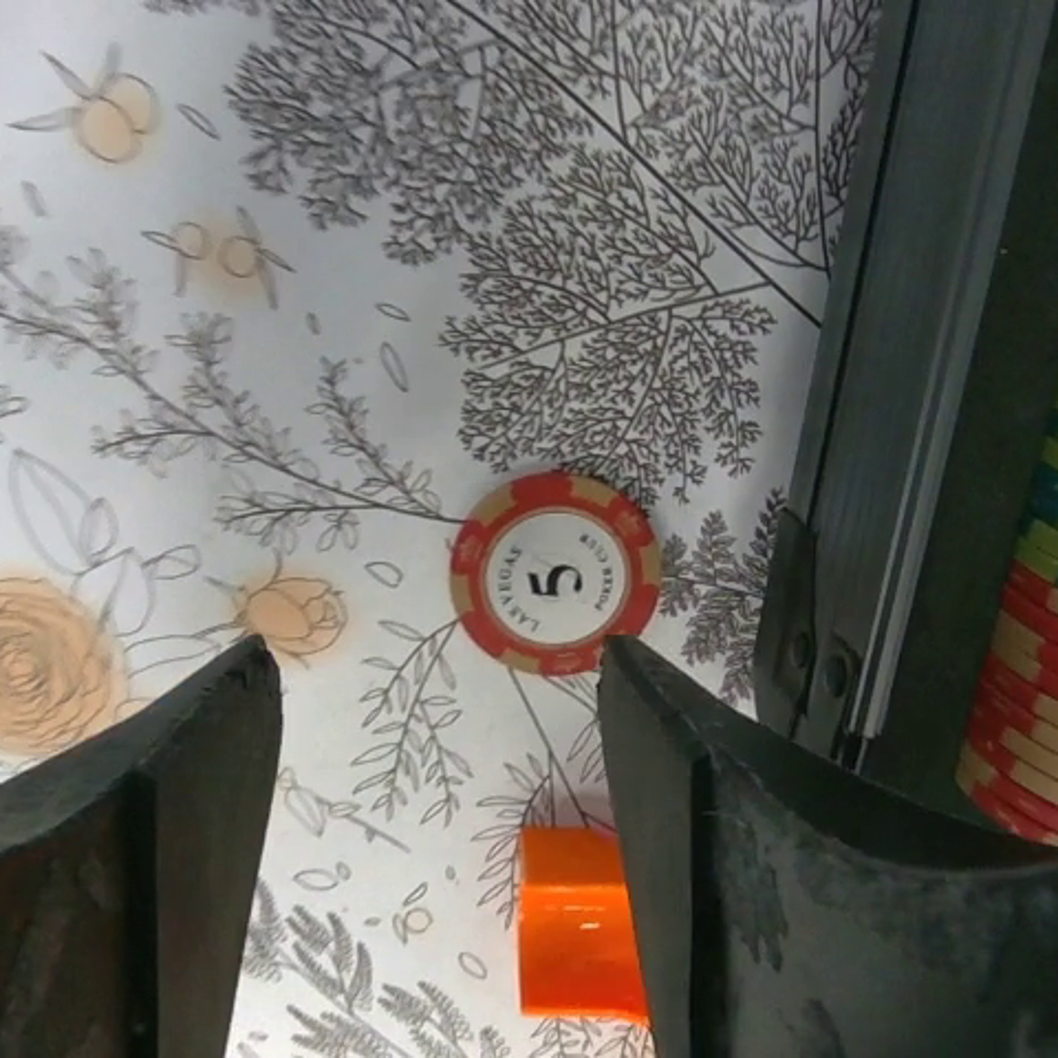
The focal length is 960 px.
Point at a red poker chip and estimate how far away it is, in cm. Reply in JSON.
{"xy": [554, 574], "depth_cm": 18.1}
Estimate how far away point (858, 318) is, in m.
0.145
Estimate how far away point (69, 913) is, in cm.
6.7
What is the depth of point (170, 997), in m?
0.090
